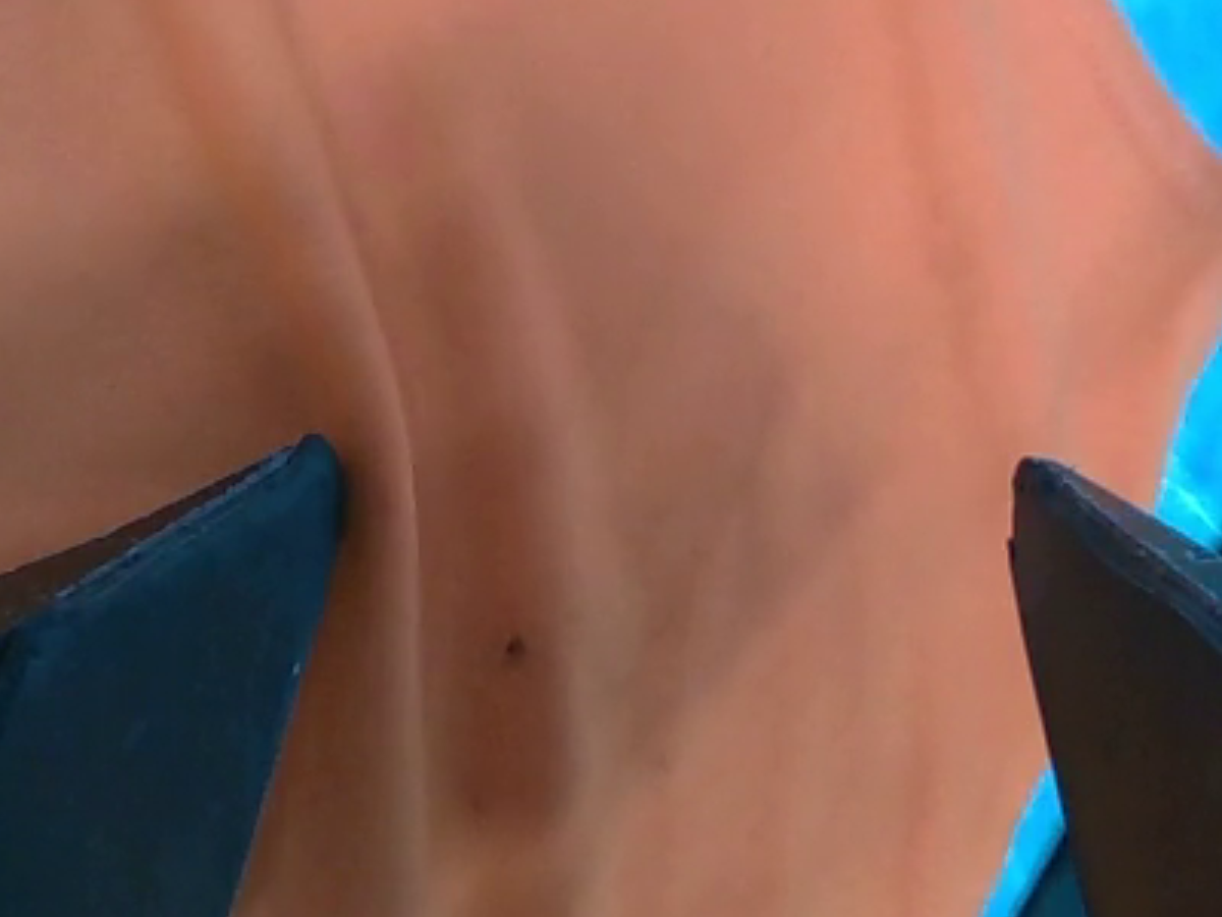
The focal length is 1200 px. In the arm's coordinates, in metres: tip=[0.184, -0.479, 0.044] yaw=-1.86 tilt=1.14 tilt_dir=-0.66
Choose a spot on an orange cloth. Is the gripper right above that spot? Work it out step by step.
Orange cloth: at (514, 41)
Going straight down, the gripper lands at: (558, 480)
Offset right in the image ≈ -0.007 m
Offset up in the image ≈ 0.064 m
Image right, in the arm's axes = (cos(yaw), sin(yaw)) = (cos(-1.86), sin(-1.86)) = (-0.285, -0.958)
Image up, in the arm's axes = (-sin(yaw), cos(yaw)) = (0.958, -0.285)
Move = offset right × image right + offset up × image up = -0.007 × (-0.285, -0.958) + 0.064 × (0.958, -0.285) = (0.063, -0.012) m
New position = tip + move = (0.184, -0.479) + (0.063, -0.012) = (0.247, -0.491) m
Length of the move = √(0.063² + (-0.012)²) = 0.064 m
Lined up (within 0.02 m)? 0.064 ≥ 0.02, so no
